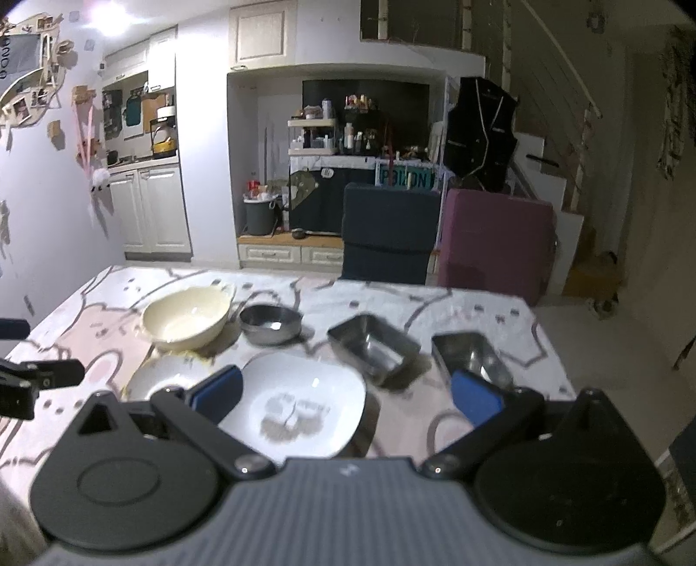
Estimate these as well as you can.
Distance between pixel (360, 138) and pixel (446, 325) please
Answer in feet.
Approx. 5.9 ft.

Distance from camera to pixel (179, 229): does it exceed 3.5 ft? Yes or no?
Yes.

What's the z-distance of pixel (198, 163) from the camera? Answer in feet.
Approx. 6.7 ft.

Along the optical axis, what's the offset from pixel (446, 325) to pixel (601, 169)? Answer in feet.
Approx. 4.5 ft.

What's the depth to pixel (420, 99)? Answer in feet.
Approx. 6.8 ft.

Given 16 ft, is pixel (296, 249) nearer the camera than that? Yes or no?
Yes.

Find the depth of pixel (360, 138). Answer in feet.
Approx. 6.6 ft.

